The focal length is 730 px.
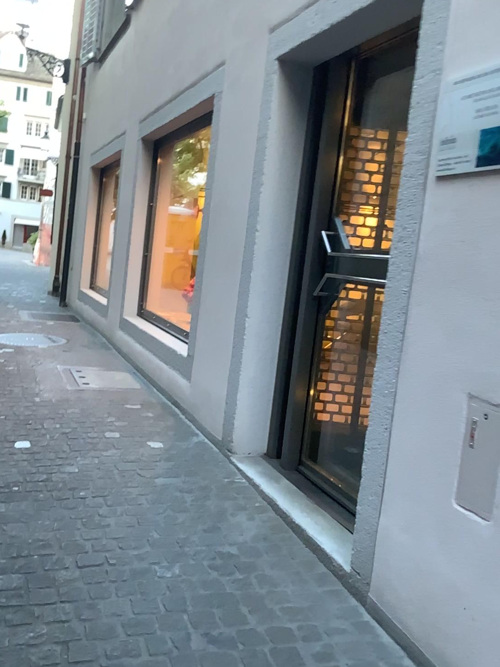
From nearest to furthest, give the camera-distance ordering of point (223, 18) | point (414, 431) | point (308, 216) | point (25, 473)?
point (414, 431), point (25, 473), point (308, 216), point (223, 18)

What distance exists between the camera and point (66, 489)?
3.17 m

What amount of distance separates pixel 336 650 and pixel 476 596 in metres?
0.47

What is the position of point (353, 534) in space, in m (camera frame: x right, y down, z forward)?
(0.36, 0.70, 2.56)

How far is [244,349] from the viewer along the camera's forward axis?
3837 mm

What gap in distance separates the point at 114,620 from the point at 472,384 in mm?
1263

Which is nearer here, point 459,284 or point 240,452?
point 459,284

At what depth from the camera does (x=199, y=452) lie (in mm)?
3862

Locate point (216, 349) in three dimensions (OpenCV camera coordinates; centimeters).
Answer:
(-19, 9, 418)

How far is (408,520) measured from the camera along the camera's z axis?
229 centimetres

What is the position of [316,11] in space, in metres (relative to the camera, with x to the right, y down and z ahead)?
(0.30, -1.45, 3.23)

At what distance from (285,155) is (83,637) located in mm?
2463

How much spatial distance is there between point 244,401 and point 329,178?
1216 millimetres

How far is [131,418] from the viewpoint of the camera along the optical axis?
439 cm

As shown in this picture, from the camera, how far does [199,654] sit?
81.7 inches

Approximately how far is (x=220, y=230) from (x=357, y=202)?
0.84 metres

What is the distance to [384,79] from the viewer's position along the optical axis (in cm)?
407

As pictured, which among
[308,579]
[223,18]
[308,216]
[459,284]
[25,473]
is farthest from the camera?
[223,18]

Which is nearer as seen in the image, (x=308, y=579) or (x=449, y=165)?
(x=449, y=165)

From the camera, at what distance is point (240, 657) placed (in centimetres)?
208

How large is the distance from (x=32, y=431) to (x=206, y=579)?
178 centimetres

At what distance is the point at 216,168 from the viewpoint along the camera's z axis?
14.6 ft

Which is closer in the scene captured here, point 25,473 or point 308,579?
point 308,579
